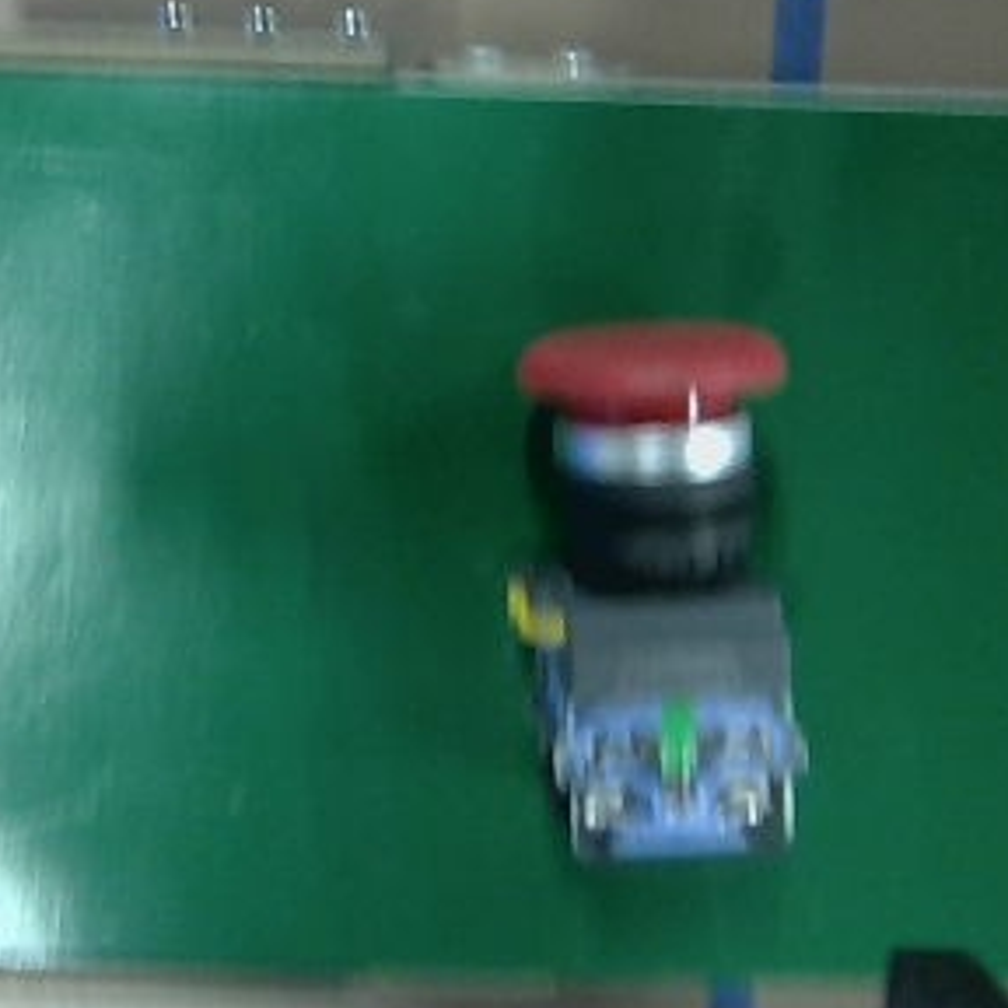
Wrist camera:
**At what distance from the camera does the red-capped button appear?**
It's about 25 centimetres away.

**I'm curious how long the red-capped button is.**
around 4 centimetres

